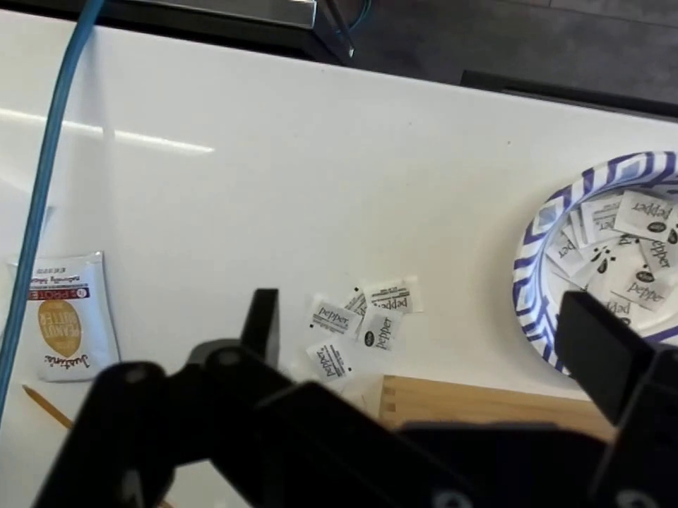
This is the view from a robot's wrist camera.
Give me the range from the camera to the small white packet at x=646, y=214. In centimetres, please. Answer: The camera is 32.4 centimetres from the small white packet at x=646, y=214.
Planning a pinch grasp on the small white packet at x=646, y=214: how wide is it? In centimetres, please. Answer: Around 3.5 centimetres across.
